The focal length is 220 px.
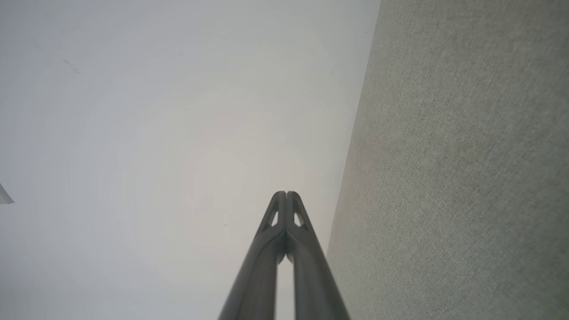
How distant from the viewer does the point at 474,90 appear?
13.4 centimetres

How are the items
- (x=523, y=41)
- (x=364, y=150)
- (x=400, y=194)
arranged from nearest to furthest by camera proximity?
(x=523, y=41) → (x=400, y=194) → (x=364, y=150)

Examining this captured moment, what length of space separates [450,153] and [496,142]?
3.3 centimetres

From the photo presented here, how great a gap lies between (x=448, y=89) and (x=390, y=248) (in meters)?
0.16

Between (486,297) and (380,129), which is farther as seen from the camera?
(380,129)

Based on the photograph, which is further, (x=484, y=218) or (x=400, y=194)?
(x=400, y=194)

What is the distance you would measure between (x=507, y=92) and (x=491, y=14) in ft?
0.16

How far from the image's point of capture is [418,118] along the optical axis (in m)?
0.19

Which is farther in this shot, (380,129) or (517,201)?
(380,129)

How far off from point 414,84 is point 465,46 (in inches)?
2.17

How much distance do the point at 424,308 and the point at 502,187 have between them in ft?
0.41

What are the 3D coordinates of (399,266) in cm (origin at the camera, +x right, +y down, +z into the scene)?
(11.3, 10.4, 21.3)

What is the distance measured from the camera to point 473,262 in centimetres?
13.4

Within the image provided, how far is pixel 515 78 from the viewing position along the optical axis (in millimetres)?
110

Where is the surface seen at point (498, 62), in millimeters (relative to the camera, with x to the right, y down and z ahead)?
(121, -56, 119)

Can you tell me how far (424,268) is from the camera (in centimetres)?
17.8

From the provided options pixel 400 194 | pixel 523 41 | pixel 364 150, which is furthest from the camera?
pixel 364 150

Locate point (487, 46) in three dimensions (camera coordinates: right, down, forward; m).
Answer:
(0.121, -0.068, 0.125)

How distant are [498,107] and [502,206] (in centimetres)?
5.5

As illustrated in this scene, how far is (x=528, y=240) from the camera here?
10.4 cm

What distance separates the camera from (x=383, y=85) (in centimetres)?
25.7

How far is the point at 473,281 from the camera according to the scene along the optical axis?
5.31 inches

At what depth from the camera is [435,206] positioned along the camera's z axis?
166 mm
